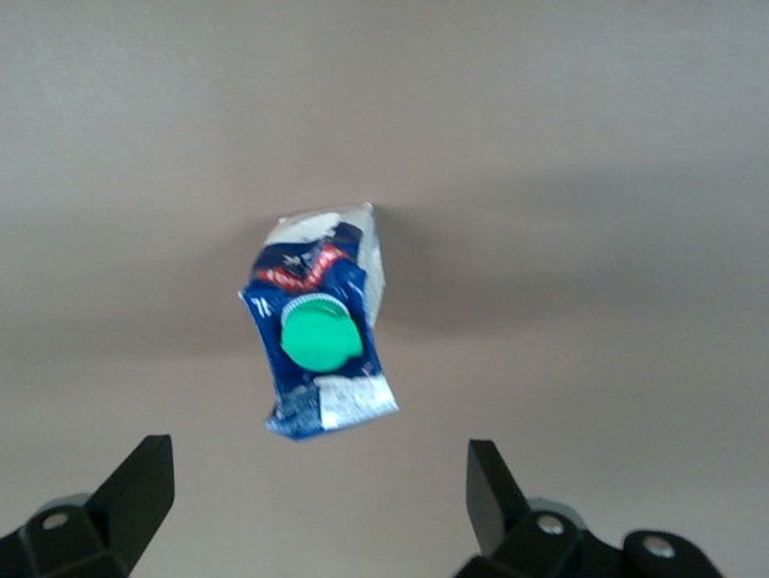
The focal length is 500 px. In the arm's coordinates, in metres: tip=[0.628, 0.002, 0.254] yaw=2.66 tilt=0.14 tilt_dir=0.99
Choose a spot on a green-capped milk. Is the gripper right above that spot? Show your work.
Green-capped milk: at (319, 337)
Where the gripper would land: (334, 367)
Error right in the image ~ -0.007 m
Error up in the image ~ 0.015 m
Image right, in the arm's axes = (cos(yaw), sin(yaw)) = (cos(2.66), sin(2.66)) = (-0.886, 0.463)
Image up, in the arm's axes = (-sin(yaw), cos(yaw)) = (-0.463, -0.886)
Move = error right * image right + error up * image up = -0.007 * (-0.886, 0.463) + 0.015 * (-0.463, -0.886) = (-0.001, -0.017) m
New position = tip + move = (0.628, 0.002) + (-0.001, -0.017) = (0.627, -0.015) m
Distance to move = sqrt((-0.001)**2 + (-0.017)**2) = 0.017 m
Lined up (within 0.02 m)? 0.017 < 0.02, so yes
